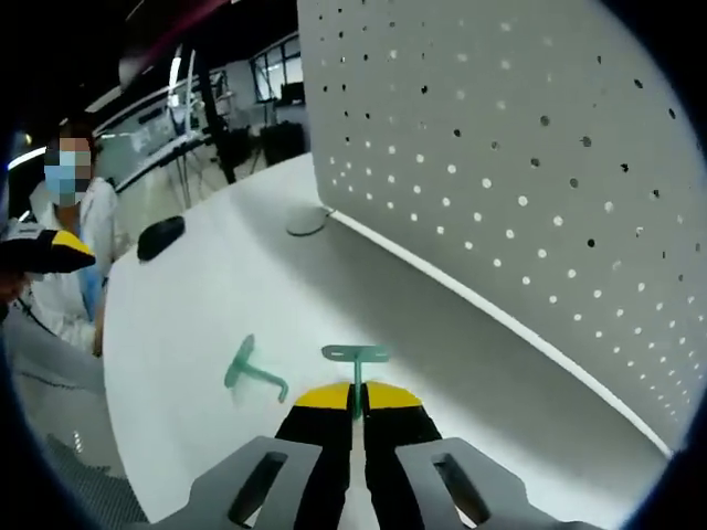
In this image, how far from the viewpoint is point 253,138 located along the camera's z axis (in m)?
3.361

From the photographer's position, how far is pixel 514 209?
117 mm

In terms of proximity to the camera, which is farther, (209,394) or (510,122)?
(209,394)

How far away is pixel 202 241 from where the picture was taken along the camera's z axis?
10.54 inches

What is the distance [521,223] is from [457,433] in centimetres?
13.9

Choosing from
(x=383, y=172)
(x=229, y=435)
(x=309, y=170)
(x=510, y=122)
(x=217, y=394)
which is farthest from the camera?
(x=309, y=170)

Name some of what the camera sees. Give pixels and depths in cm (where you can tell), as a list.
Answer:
- green hook [355, 361]
- small round disc [306, 224]: 26.9 cm
- white perforated mounting plate [530, 166]: 9.4 cm

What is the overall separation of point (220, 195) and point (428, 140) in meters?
0.386

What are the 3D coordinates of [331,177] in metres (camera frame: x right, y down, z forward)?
(-0.028, -0.104, 0.237)

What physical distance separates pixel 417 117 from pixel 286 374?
0.657 feet

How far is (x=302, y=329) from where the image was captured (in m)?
0.176

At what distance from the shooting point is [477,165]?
0.120 metres

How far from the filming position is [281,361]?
0.516 feet

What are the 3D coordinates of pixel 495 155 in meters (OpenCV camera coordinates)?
(0.080, -0.069, 0.107)

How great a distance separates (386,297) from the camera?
19.4cm

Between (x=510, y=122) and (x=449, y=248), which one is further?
(x=449, y=248)

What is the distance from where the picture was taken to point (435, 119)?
12.1 centimetres
